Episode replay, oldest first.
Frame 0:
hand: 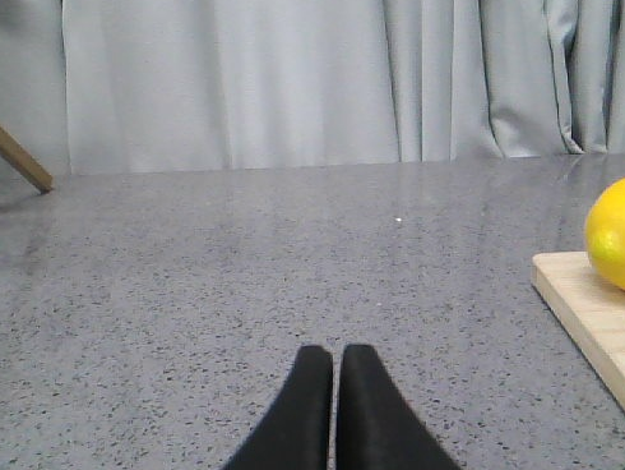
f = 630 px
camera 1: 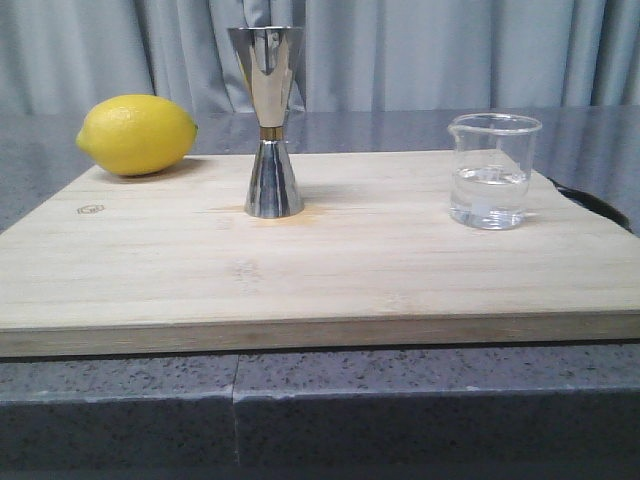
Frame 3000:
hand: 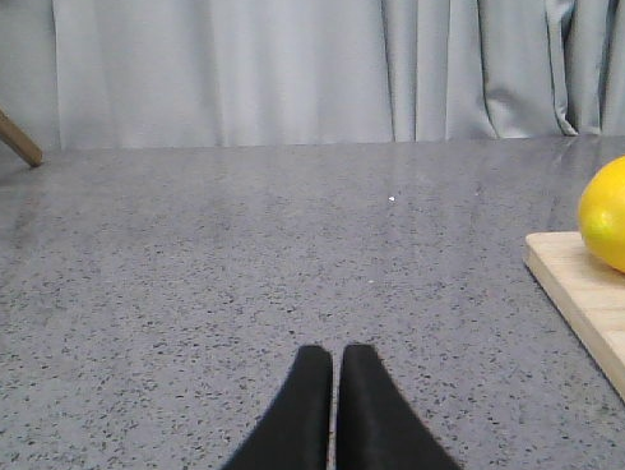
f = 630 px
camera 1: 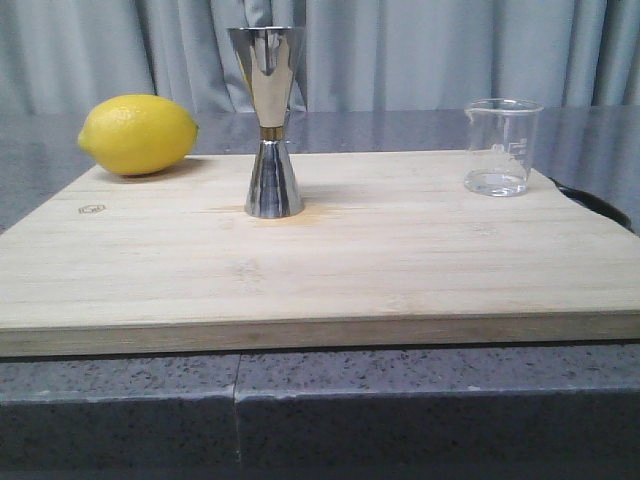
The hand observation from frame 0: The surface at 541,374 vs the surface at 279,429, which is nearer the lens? surface at 279,429
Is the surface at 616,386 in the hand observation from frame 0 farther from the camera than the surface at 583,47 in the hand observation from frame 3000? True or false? False.
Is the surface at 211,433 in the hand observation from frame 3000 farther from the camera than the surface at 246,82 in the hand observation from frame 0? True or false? False.
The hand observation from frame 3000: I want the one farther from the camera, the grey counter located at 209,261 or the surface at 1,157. surface at 1,157
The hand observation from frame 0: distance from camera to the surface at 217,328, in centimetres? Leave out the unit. 37
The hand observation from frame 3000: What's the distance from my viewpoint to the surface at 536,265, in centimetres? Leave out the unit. 36
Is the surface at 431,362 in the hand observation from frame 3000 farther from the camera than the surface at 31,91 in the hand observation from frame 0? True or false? False.
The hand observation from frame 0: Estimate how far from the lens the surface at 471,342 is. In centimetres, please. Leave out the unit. 33
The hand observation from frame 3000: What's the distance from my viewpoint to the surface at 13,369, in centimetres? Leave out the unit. 31
